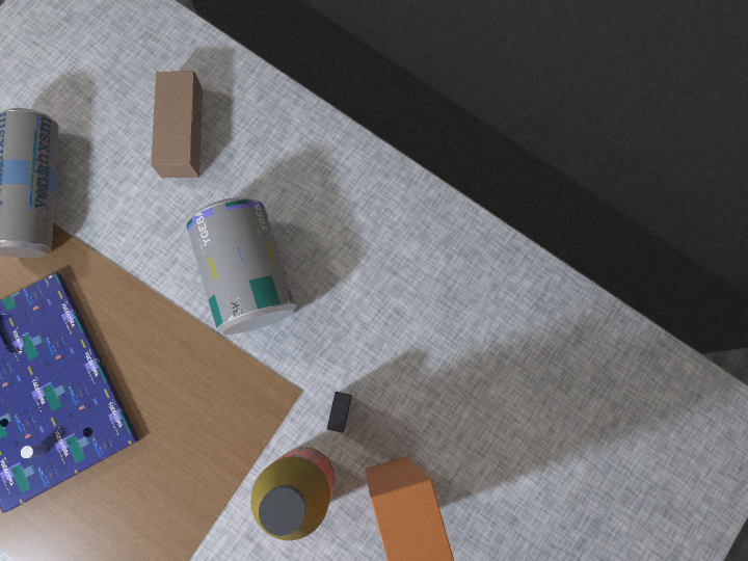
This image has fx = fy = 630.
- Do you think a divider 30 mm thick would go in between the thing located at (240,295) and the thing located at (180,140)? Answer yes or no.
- yes
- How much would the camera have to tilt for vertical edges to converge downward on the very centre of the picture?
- 11°
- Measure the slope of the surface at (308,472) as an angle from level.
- 66°
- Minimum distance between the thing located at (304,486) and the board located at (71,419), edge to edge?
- 127 mm
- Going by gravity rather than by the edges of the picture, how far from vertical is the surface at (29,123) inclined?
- 60°
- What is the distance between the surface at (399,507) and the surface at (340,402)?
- 151 mm
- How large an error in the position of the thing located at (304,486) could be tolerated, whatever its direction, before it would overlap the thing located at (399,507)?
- 29 mm
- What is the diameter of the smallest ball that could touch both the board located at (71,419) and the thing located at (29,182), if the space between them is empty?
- 19 mm
